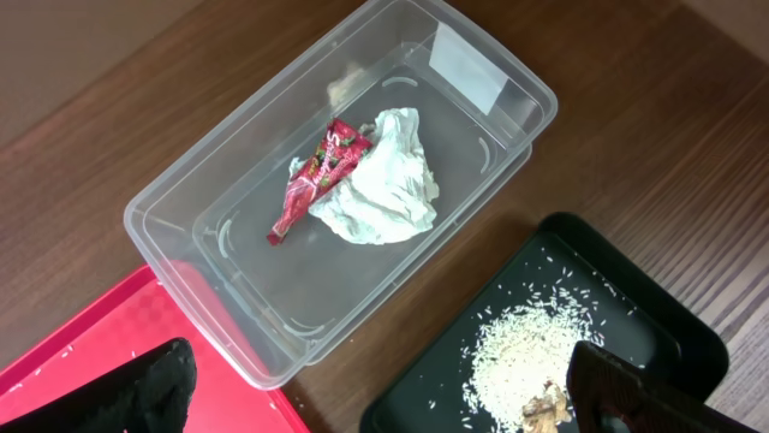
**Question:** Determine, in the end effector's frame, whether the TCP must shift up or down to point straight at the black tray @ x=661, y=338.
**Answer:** down

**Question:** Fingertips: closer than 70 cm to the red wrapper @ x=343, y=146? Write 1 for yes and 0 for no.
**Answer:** 1

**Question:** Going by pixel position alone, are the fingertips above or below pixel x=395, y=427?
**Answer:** above

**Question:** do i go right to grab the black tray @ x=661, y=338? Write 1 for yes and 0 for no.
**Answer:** 1

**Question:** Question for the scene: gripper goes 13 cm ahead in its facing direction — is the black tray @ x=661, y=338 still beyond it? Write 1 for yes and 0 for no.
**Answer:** 1

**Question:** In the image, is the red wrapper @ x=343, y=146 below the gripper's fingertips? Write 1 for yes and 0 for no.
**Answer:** 0

